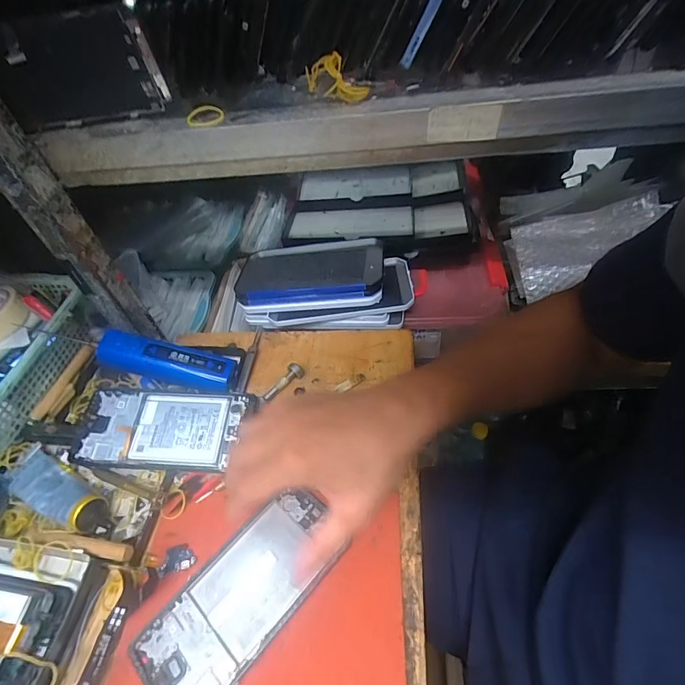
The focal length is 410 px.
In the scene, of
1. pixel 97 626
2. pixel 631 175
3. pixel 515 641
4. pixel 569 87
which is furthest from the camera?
pixel 631 175

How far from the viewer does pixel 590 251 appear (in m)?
0.551

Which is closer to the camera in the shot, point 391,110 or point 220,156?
point 391,110

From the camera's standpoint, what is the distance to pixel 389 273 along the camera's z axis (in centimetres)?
51.9

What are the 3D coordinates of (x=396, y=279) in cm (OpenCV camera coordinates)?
(6.8, -7.8, 50.6)

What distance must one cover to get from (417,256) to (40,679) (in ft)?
1.696

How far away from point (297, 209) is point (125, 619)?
1.668ft

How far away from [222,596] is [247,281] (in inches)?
12.50

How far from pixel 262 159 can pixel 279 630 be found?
344 millimetres

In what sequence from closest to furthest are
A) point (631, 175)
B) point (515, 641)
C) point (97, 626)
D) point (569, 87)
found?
point (569, 87) → point (97, 626) → point (515, 641) → point (631, 175)

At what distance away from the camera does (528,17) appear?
0.907 ft

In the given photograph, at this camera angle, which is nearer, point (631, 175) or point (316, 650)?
point (316, 650)

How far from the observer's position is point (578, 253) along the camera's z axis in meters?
0.554

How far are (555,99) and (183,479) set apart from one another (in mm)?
409

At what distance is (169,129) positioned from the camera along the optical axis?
30.4 centimetres

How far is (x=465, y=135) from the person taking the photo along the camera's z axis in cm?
29.1

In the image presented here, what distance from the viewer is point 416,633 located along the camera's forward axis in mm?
281

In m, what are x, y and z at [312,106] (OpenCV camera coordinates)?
(-0.022, -0.176, 0.302)

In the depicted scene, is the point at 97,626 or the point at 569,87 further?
the point at 97,626

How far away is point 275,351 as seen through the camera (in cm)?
45.7

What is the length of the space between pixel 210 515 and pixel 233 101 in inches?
13.73

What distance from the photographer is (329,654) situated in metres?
0.274

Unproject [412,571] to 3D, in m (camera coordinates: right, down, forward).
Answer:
(0.052, 0.171, 0.305)
